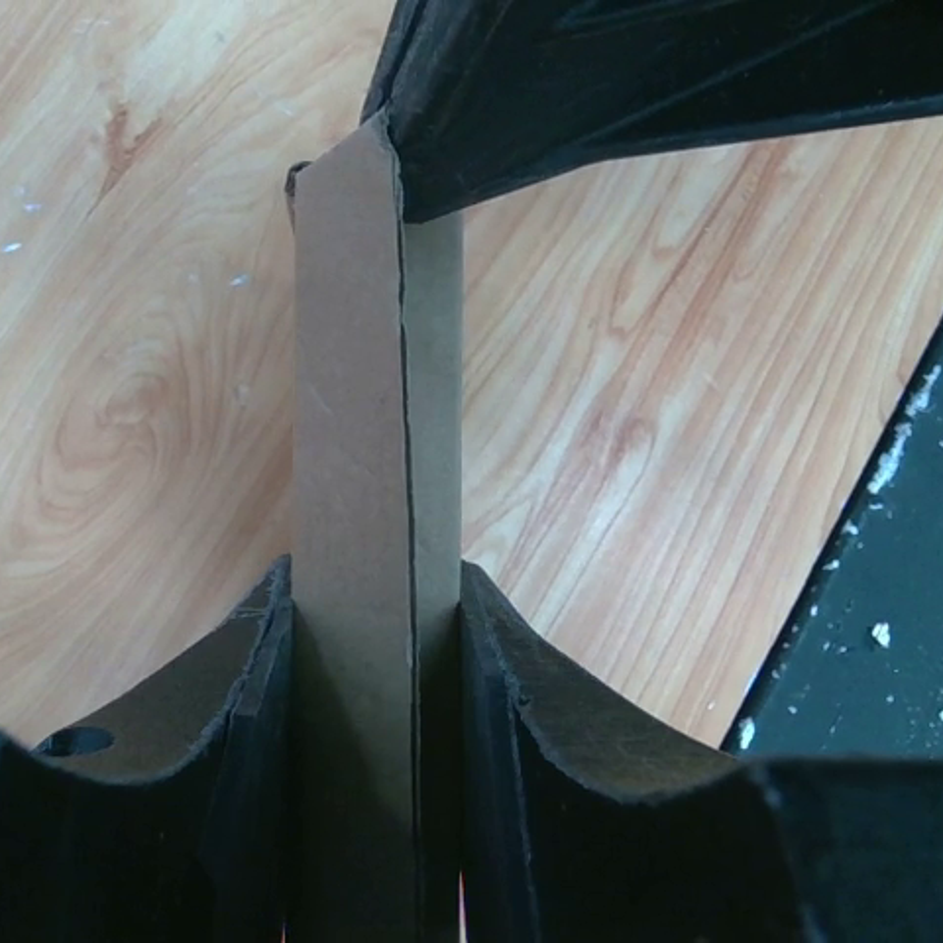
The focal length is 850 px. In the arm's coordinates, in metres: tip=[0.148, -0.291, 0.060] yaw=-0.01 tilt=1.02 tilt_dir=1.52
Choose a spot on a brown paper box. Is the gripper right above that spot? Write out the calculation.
Brown paper box: pixel (380, 266)
Spot straight below the gripper: (378, 578)
Offset right in the picture ~ -0.003 m
Offset up in the picture ~ 0.041 m
Picture right, in the arm's axes = (cos(yaw), sin(yaw)) = (cos(-0.01), sin(-0.01)) = (1.000, -0.010)
Picture up, in the arm's axes = (-sin(yaw), cos(yaw)) = (0.010, 1.000)
Move = offset right * picture right + offset up * picture up = -0.003 * (1.000, -0.010) + 0.041 * (0.010, 1.000) = (-0.003, 0.041) m
Goal = tip + move = (0.148, -0.291) + (-0.003, 0.041) = (0.145, -0.250) m
Distance to move = sqrt((-0.003)**2 + 0.041**2) = 0.041 m
Lined up (within 0.02 m)? 0.041 >= 0.02, so no
